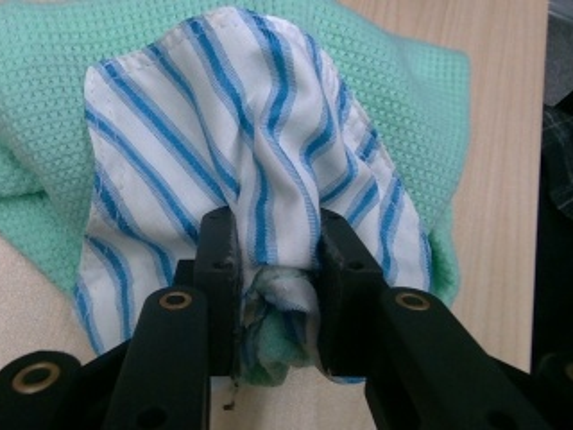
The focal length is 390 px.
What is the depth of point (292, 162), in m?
0.089
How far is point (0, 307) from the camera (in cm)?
11.7
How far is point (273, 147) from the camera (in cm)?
8.7
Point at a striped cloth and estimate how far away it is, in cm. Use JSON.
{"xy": [230, 122], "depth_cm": 9.0}
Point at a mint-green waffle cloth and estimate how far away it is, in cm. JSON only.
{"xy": [17, 63], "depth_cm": 9.4}
